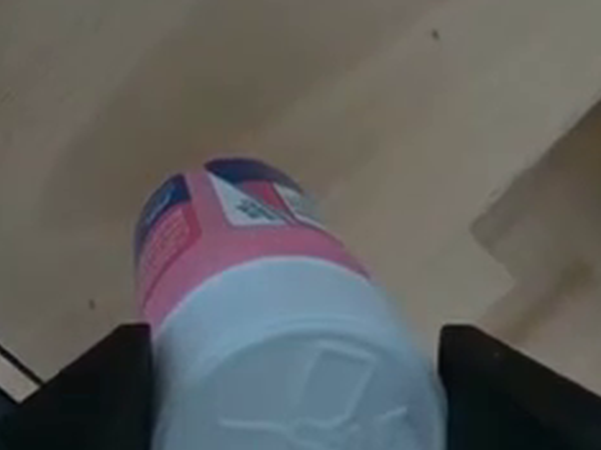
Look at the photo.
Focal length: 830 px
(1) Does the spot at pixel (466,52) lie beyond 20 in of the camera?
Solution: no
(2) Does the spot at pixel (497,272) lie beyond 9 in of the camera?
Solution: yes
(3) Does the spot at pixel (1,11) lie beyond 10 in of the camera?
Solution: no
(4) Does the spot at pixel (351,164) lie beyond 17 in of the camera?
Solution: no
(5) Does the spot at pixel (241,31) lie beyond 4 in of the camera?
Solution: yes
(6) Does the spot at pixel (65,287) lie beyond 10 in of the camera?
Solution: no
